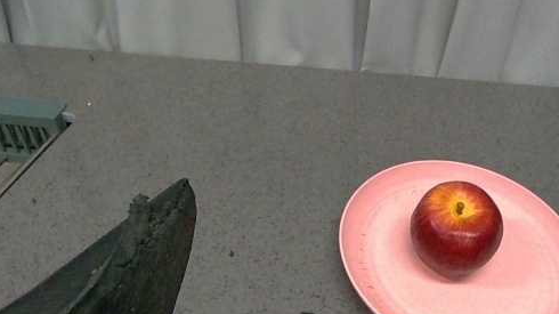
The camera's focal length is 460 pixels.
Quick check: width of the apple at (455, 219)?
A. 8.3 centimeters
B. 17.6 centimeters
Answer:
A
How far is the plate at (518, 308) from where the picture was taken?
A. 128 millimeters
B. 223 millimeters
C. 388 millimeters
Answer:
C
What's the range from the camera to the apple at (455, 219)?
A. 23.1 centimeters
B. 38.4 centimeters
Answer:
B
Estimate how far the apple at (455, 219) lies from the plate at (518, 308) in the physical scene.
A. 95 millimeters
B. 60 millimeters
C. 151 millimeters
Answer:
A
